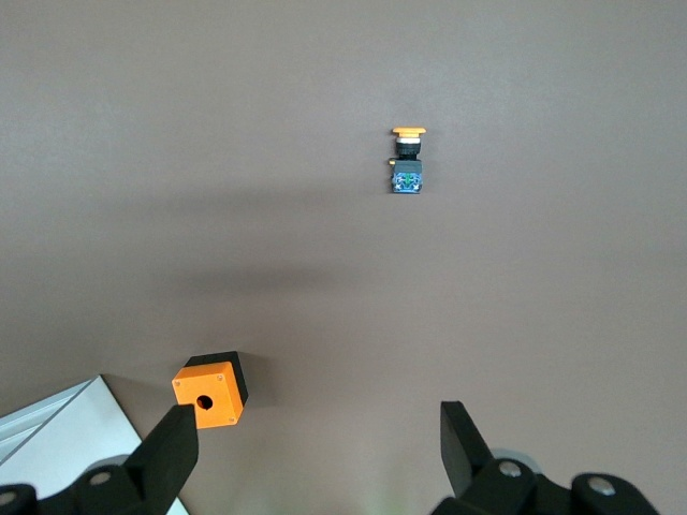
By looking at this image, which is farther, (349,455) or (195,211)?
(349,455)

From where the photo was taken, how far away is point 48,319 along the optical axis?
0.594 m

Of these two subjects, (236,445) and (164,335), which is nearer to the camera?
(164,335)

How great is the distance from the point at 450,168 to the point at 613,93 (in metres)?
0.210

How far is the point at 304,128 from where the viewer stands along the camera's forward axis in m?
0.517

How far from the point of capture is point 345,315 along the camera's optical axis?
0.580 meters

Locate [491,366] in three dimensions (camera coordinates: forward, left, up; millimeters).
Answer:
(594, -208, -154)

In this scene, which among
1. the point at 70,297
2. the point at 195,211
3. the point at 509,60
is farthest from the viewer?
the point at 70,297

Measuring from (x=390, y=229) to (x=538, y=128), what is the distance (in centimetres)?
22.0

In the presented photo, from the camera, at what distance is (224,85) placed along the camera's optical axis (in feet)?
1.660

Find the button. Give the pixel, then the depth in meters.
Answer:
(407, 162), 0.498 meters

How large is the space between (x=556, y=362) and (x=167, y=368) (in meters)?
0.563

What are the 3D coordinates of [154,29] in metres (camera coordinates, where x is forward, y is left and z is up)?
(0.492, 0.229, 0.275)

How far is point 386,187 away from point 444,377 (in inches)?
11.26

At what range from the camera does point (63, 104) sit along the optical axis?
0.517 metres

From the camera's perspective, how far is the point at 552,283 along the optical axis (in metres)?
0.559

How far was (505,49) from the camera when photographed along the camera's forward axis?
0.486 meters

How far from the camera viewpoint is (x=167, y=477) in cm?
12.6
